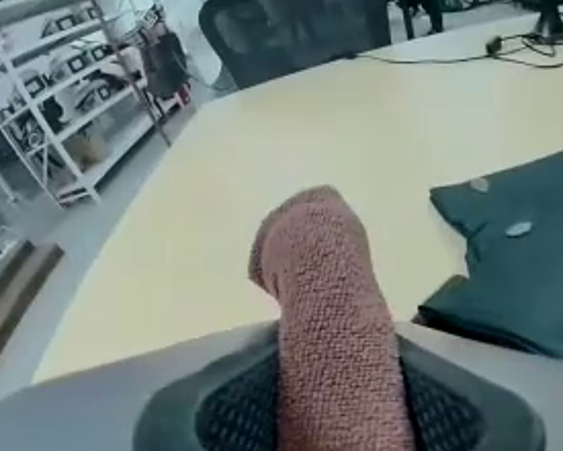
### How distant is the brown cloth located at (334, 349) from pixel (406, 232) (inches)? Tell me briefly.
Roughly 7.8 inches in a straight line.

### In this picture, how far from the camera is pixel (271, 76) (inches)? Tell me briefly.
It's about 30.9 inches away.

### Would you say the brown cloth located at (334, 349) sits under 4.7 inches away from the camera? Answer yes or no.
Yes.

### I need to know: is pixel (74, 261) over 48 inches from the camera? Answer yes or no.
Yes.

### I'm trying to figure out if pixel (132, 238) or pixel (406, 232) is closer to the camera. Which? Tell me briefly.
That would be pixel (406, 232).

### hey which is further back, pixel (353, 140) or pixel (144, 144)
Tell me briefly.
Pixel (144, 144) sits farther back.

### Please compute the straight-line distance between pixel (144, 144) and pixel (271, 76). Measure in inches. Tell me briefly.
roughly 116.4 inches

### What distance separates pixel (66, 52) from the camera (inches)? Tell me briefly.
Depth: 98.9 inches.

